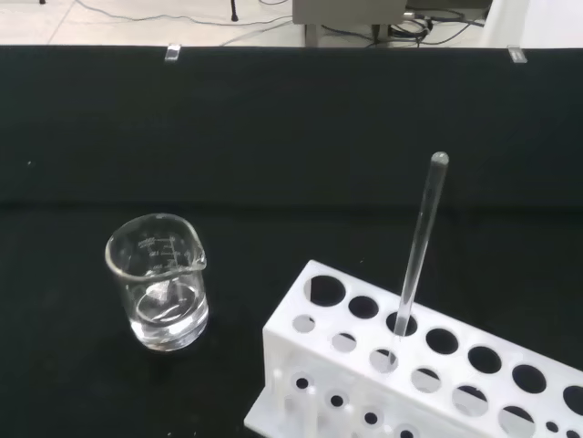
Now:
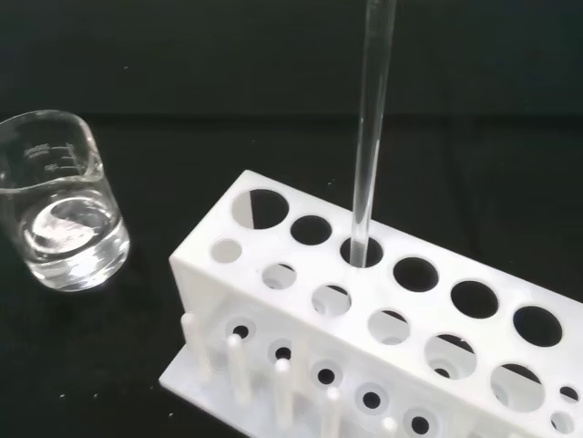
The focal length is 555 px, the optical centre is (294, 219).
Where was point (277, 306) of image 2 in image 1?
[345, 365]
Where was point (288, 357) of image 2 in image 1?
[340, 403]
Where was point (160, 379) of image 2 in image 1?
[245, 420]
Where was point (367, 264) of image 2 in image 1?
[406, 333]
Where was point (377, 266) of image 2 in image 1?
[414, 335]
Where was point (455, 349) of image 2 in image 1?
[470, 398]
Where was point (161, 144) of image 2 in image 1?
[223, 229]
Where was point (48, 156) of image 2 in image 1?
[153, 246]
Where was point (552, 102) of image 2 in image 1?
[533, 194]
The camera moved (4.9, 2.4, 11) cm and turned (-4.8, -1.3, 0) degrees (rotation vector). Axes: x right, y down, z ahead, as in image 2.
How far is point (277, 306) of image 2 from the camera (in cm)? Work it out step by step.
Same point in image 1: (345, 365)
Lens distortion: small
With the camera's turn undone = (345, 365) rotated by (4.8, 1.3, 0) degrees = (357, 317)
Shift in x = 357 - 277 = 80 px
Pixels from centre = 357 - 294 = 63 px
Depth = (focal length * move right - pixels from centre * move ahead) / shift = (555 * 4.9 - 63 * 11) / 80 = (2719.5 - 693) / 80 = 2026.5 / 80 = 25.3 cm
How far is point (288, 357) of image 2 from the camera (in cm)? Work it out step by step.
Same point in image 1: (340, 403)
Lens distortion: small
With the camera's turn undone = (340, 403) rotated by (4.8, 1.3, 0) degrees = (351, 353)
Shift in x = 351 - 288 = 63 px
Pixels from centre = 351 - 294 = 57 px
Depth = (focal length * move right - pixels from centre * move ahead) / shift = (555 * 4.9 - 57 * 11) / 63 = (2719.5 - 627) / 63 = 2092.5 / 63 = 33.2 cm
